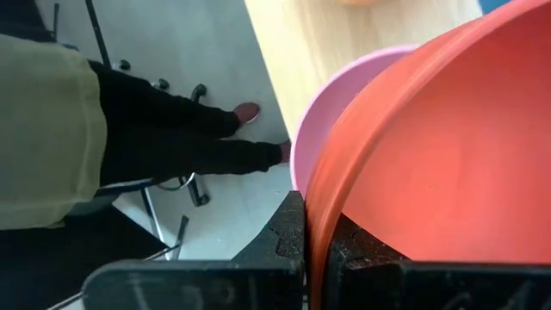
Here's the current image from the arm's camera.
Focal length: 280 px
z offset the point at <230, 227> from the point at <355, 71>: 1.2 meters
less depth (the point at <5, 246> vs the point at <187, 194>): the point at <5, 246>
farther from viewpoint the point at <234, 101> vs the point at <76, 151>: the point at <234, 101>
Euclidean distance the point at <230, 227> to the point at <355, 71>: 1.3 meters
direct distance the point at <234, 101>–the point at <187, 194>: 0.6 meters
depth of the point at <173, 45>: 1.6 meters
straight-line distance the point at <76, 151> to the point at <5, 246>: 1.1 meters
